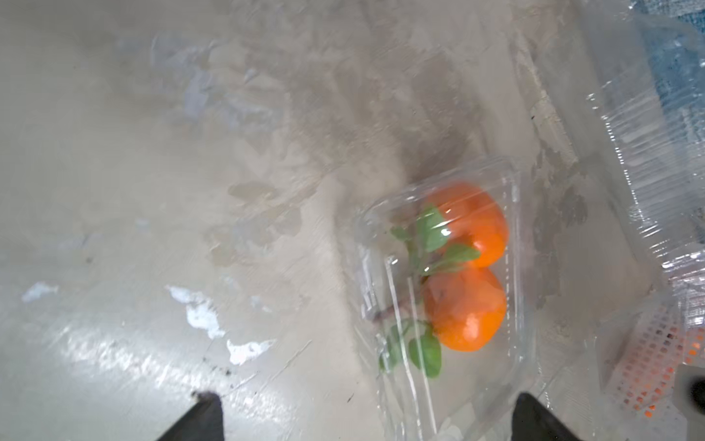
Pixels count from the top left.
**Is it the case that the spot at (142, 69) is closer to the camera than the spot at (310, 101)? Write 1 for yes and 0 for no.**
1

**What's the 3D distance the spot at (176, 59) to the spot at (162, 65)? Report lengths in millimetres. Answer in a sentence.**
distance from the spot at (176, 59) to the spot at (162, 65) is roughly 7 mm

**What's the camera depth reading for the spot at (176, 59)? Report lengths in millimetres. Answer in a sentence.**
The z-distance from the camera to the spot at (176, 59) is 167 mm.

